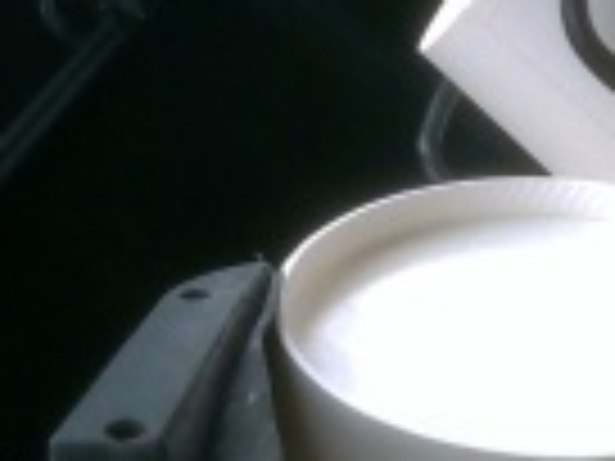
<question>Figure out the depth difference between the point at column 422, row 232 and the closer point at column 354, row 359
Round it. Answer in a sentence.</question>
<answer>The depth offset of the point at column 422, row 232 relative to the point at column 354, row 359 is 1 inch.</answer>
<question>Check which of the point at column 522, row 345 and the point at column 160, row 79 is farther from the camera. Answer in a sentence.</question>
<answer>Between the point at column 522, row 345 and the point at column 160, row 79, the more distant from the lens is the point at column 160, row 79.</answer>
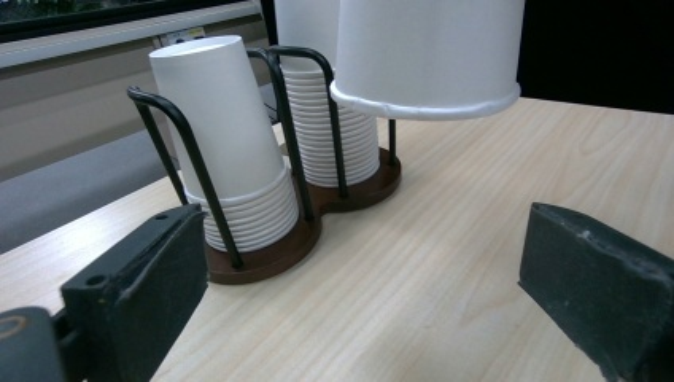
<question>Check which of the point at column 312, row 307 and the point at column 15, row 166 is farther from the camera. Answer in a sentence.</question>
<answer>Between the point at column 312, row 307 and the point at column 15, row 166, the more distant from the lens is the point at column 15, row 166.</answer>
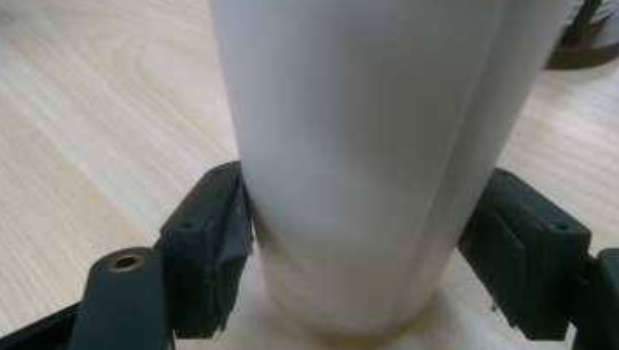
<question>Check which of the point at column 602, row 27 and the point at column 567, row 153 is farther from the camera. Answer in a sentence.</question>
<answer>Between the point at column 602, row 27 and the point at column 567, row 153, the more distant from the lens is the point at column 602, row 27.</answer>
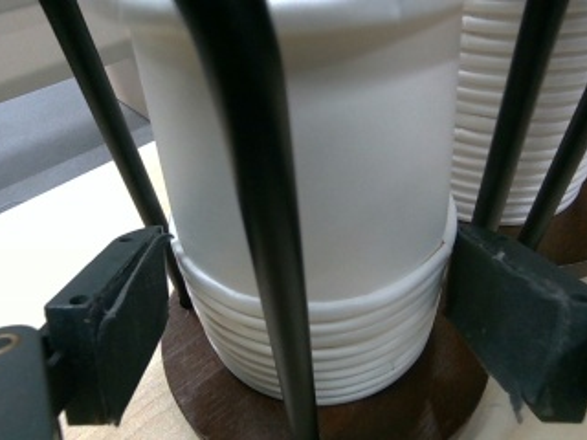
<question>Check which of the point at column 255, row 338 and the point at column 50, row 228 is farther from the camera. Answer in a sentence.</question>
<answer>Between the point at column 255, row 338 and the point at column 50, row 228, the more distant from the lens is the point at column 50, row 228.</answer>
